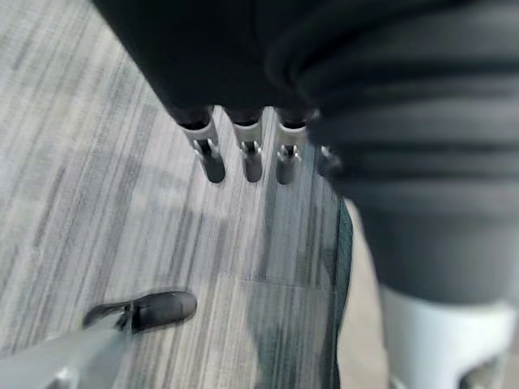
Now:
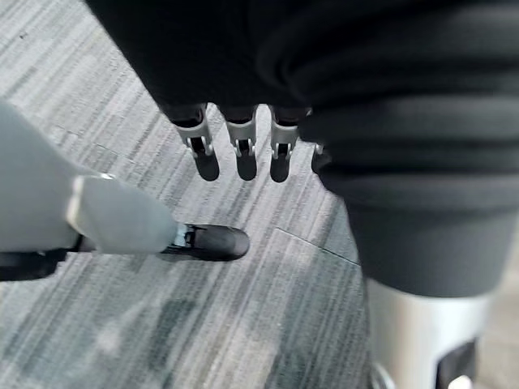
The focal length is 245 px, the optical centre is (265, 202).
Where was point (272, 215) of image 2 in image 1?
[212, 266]
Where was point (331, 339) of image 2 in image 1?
[286, 357]
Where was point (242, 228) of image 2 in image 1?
[186, 287]
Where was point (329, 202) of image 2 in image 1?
[261, 237]
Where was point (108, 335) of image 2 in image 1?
out of view
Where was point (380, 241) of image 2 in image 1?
on the gripper
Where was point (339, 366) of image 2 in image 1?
[296, 376]
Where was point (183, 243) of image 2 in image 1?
[130, 332]
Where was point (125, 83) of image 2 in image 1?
[0, 157]
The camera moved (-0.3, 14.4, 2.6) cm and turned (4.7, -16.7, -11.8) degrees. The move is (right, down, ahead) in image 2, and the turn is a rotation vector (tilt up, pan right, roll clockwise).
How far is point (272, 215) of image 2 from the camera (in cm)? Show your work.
Same point in image 1: (212, 266)
Lens distortion: small
Without the rotation = (212, 266) rotated by (-4.7, 16.7, 11.8) degrees = (269, 281)
Shift in y = 281 − 215 = 66 px
Pixels from centre = 281 − 202 = 79 px
Depth = (focal length × move down − pixels from centre × move ahead) ÷ shift = (245 × 14.4 − 79 × 2.6) ÷ 66 = (3528 − 205.4) ÷ 66 = 3322.6 ÷ 66 = 50.3 cm
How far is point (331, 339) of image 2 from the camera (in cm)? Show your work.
Same point in image 1: (286, 357)
Lens distortion: small
Without the rotation = (286, 357) rotated by (-4.7, 16.7, 11.8) degrees = (326, 405)
Shift in y = 405 − 339 = 66 px
Pixels from centre = 405 − 202 = 203 px
Depth = (focal length × move down − pixels from centre × move ahead) ÷ shift = (245 × 14.4 − 203 × 2.6) ÷ 66 = (3528 − 527.8) ÷ 66 = 3000.2 ÷ 66 = 45.5 cm
